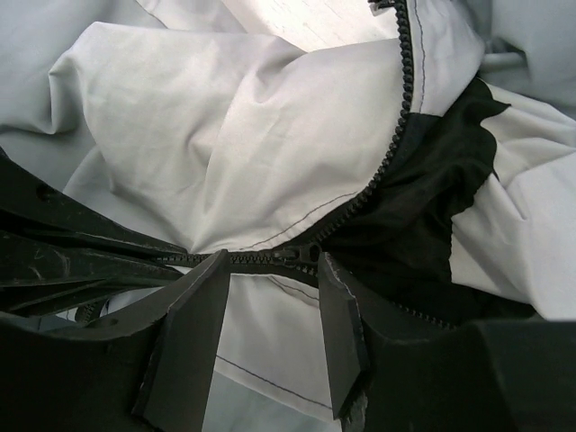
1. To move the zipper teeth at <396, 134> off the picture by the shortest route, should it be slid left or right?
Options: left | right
right
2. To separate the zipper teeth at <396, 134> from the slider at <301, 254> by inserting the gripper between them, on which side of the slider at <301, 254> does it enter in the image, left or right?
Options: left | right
right
